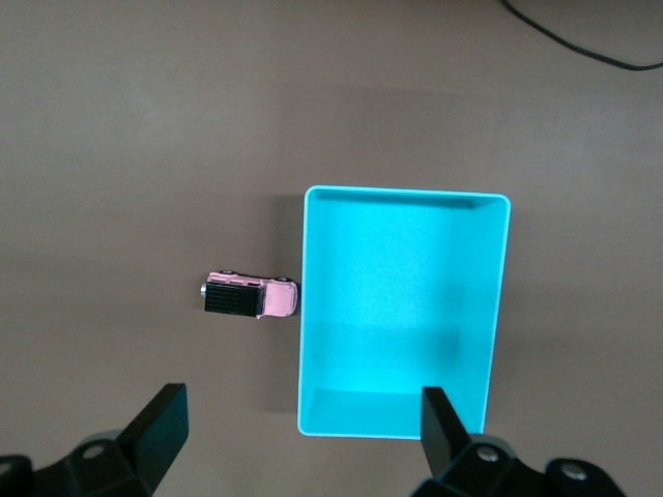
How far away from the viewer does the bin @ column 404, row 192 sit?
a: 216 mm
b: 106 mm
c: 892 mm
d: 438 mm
d
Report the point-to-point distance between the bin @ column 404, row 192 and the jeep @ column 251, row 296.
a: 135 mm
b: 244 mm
b
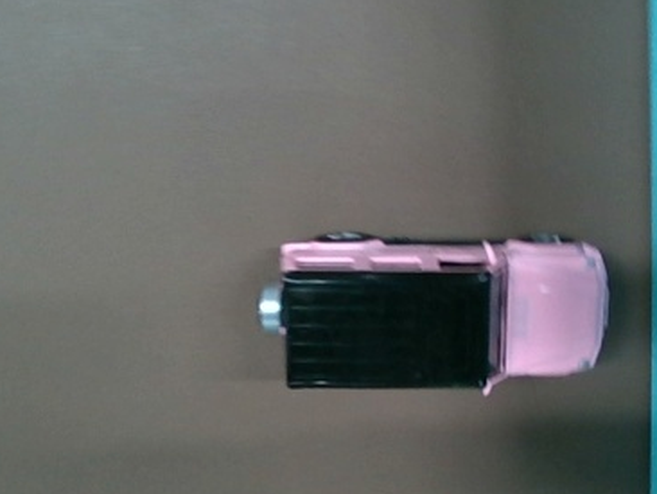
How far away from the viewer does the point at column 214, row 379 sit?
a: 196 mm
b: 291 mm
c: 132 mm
b
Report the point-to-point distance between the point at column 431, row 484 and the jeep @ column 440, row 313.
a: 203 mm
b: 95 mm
b
